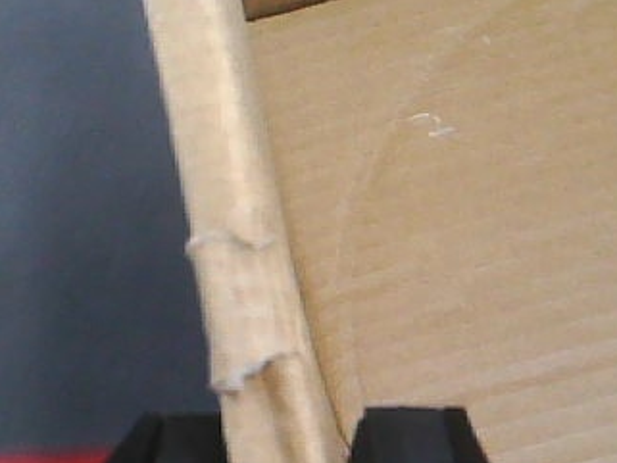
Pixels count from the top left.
- What depth would a depth sensor at the camera report for the carton at (614, 264)?
[A] 440 millimetres
[B] 659 millimetres
[C] 294 millimetres
- [C] 294 millimetres
- What is the depth value of the spot at pixel (437, 241)?
[A] 143 millimetres
[B] 296 millimetres
- [B] 296 millimetres
- Has the spot at pixel (252, 414) got more than 170 millimetres of space between it and the camera?
[A] Yes
[B] No
- [B] No
- Next, the distance between the spot at pixel (437, 241) and the carton at (614, 264).
[A] 54 millimetres
[B] 166 millimetres
[C] 95 millimetres
- [A] 54 millimetres
- I want to know how far the spot at pixel (312, 54) is from the camera.
[A] 321 millimetres
[B] 651 millimetres
- [A] 321 millimetres
- Please estimate how far the spot at pixel (252, 414) lies from the spot at pixel (416, 185).
[A] 540 millimetres
[B] 216 millimetres
[C] 342 millimetres
- [B] 216 millimetres
